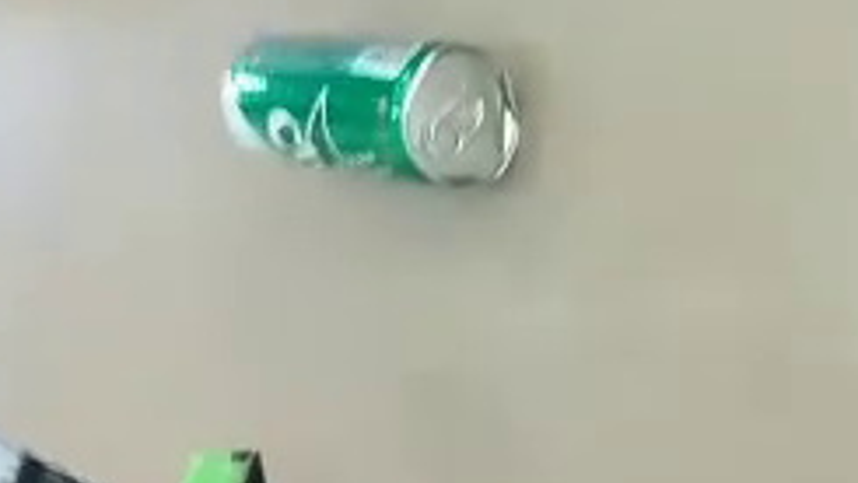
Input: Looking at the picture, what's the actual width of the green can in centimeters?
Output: Approximately 4.4 cm
